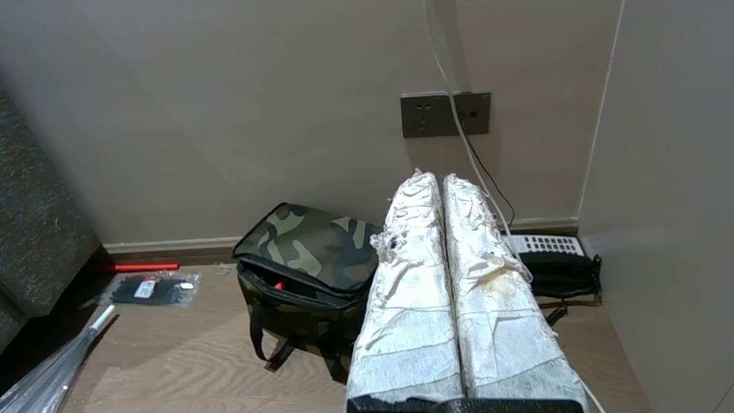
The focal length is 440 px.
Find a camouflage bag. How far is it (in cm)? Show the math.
Position in the image: (304, 254)
Opposite edges: (277, 367), (317, 209)
Size in pixels = √((317 − 277)² + (367 − 209)²) = 163 px
Actual size ≈ 33.0 cm
Distance from the camera = focal length × actual size ÷ size in pixels = 440 × 33.0 ÷ 163 = 89.1 cm
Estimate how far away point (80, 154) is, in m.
0.921
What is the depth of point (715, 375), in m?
0.575
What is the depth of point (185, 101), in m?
0.852
